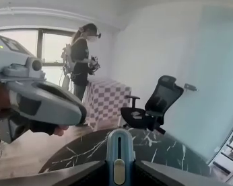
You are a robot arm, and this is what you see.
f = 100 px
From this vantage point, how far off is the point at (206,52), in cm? 118.5 centimeters
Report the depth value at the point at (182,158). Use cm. 40.6 centimeters
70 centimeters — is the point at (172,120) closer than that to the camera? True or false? false
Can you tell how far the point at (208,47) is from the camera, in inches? 45.7 inches
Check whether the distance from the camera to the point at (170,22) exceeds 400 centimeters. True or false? false
